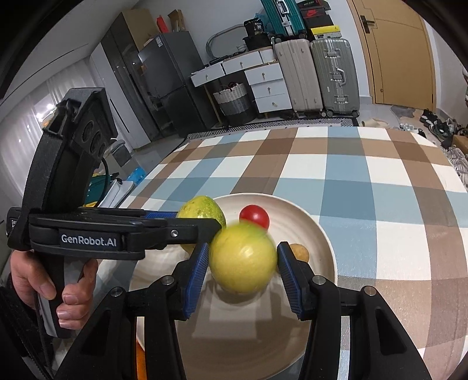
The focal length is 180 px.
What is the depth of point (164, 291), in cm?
6.4
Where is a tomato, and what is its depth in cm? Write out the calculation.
Position in the image: (254, 216)
Endpoints: (241, 210), (269, 220)
Span in pixels = √((269 - 241)² + (220 - 210)²) = 30 px
Real span ≈ 3.1 cm
Distance from the camera = focal length · real span / span in pixels = 180 · 3.1 / 30 = 18.6 cm
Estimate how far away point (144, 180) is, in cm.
44.9
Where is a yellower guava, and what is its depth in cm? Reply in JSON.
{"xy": [243, 259], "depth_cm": 9.6}
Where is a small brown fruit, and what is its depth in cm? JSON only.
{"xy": [300, 253], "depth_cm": 13.6}
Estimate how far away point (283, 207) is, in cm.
18.7
